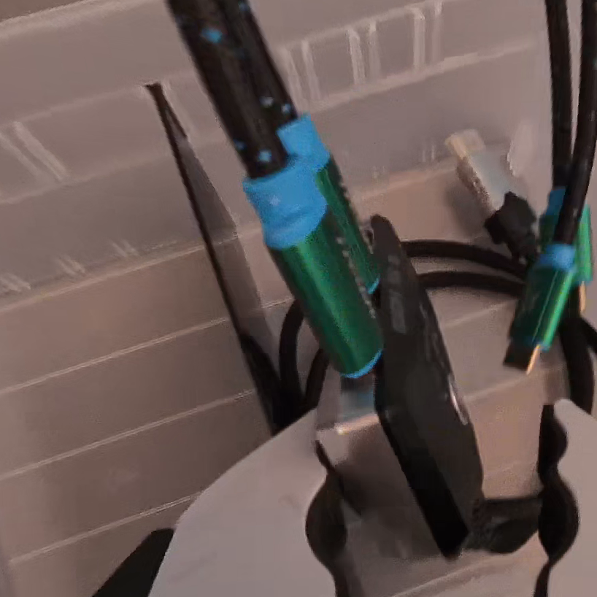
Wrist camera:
How far back from the lens is the switch at <427, 414>, in metres?

0.107 meters

Which is farther out, the point at <104, 150> or the point at <533, 500>?

the point at <104, 150>

Distance from camera: which is greater, the point at <82, 106> or the point at <551, 537>?

the point at <82, 106>

Depth to the point at <349, 45>, please. I need it in metres.

0.227 meters

What distance separates the switch at <427, 414> from the point at <349, 45>, in metres?

0.158 meters

Work out how far the point at <17, 452> is from the camera's viewpoint. I need it in metres.

0.271 meters

Please give distance of the point at <82, 106> from the point at <551, 537>. I need it in metres.

0.196 meters

